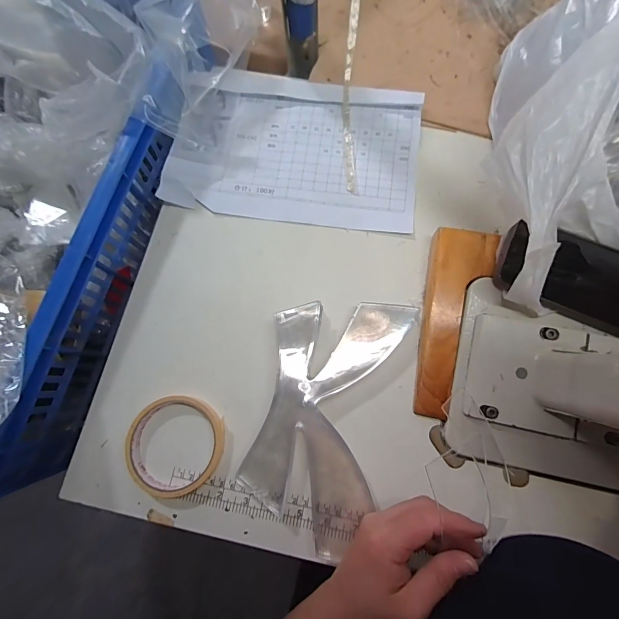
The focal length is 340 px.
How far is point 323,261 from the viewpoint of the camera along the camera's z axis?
0.379m

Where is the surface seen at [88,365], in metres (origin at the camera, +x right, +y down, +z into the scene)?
(-0.268, 0.068, 0.408)

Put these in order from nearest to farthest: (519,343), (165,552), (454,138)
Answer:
(519,343) < (454,138) < (165,552)

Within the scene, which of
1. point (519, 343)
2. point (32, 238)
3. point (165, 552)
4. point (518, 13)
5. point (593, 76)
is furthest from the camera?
point (165, 552)

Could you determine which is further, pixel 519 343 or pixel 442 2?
pixel 442 2

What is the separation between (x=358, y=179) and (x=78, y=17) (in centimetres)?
36.5

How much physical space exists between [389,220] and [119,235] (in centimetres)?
30.9

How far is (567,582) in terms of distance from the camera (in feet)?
0.992

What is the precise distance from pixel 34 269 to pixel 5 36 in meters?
0.280

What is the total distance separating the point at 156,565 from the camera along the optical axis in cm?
96.1

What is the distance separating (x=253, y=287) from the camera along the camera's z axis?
0.380 meters

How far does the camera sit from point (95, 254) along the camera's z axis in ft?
1.125

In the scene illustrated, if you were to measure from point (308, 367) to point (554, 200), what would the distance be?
0.811 ft

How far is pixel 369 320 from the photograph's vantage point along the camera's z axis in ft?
1.123

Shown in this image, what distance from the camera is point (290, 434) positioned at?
31.6 centimetres

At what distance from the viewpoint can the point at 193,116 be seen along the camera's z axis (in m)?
0.414

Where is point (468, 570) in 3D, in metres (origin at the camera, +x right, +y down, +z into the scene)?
(0.108, 0.177, 0.229)

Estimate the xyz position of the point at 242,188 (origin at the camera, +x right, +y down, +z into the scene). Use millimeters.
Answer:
(-79, -144, 400)

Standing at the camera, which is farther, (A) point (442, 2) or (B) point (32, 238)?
(A) point (442, 2)

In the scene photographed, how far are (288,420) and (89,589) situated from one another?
3.927 feet

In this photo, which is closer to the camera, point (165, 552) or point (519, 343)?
point (519, 343)

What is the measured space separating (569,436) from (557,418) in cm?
1.9

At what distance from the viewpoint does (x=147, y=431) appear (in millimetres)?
328
